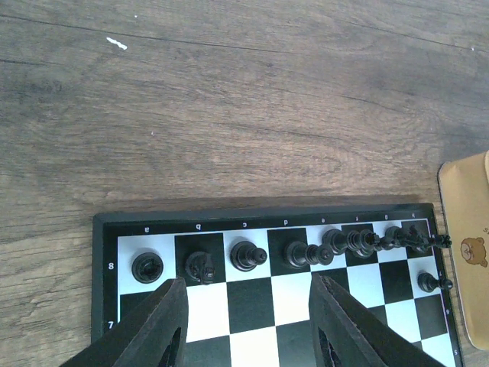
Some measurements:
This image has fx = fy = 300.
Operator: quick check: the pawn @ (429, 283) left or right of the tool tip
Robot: right
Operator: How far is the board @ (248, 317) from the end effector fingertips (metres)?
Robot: 0.110m
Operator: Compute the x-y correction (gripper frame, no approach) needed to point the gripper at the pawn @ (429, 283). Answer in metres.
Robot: right by 0.147m, down by 0.102m
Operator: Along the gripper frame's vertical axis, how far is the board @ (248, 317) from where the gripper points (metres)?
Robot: down by 0.086m
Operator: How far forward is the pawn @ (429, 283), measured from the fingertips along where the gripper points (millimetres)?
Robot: 114mm
